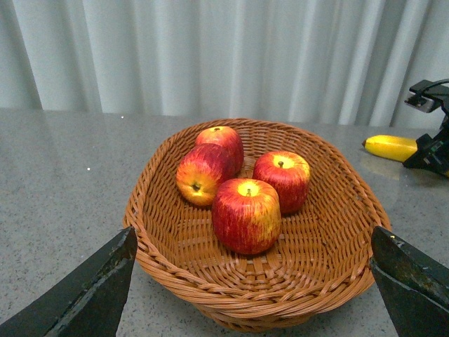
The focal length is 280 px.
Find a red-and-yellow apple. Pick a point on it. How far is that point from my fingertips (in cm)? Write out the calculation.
Where the fingertips would meet: pixel (248, 231), depth ~ 10.2 cm
Red-and-yellow apple: pixel (206, 166), depth ~ 30.8 cm
Ahead = object depth - fingertip depth = 30.8 - 10.2 = 20.6 cm
Right of the fingertips ~ -2.8 cm
Down from the fingertips ~ -2.8 cm
Straight-line distance = sqrt(ahead**2 + right**2 + down**2) = sqrt(20.6**2 + (-2.8)**2 + (-2.8)**2) = 21.0 cm
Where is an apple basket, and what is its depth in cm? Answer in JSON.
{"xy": [316, 268], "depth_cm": 26.1}
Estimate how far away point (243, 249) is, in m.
0.26
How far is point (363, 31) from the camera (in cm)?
57.0
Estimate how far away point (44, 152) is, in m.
0.48
